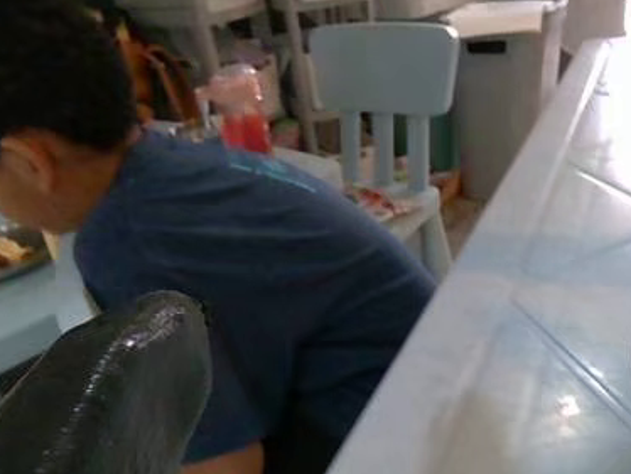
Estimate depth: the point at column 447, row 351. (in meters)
0.251 m, roughly.
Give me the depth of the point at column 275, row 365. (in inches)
25.3 in, roughly.
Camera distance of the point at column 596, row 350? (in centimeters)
23.6 cm from the camera.
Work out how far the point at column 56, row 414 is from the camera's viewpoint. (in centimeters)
6.6 cm from the camera.
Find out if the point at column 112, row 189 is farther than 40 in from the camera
no
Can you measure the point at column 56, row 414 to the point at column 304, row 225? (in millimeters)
Somewhere around 630 mm.
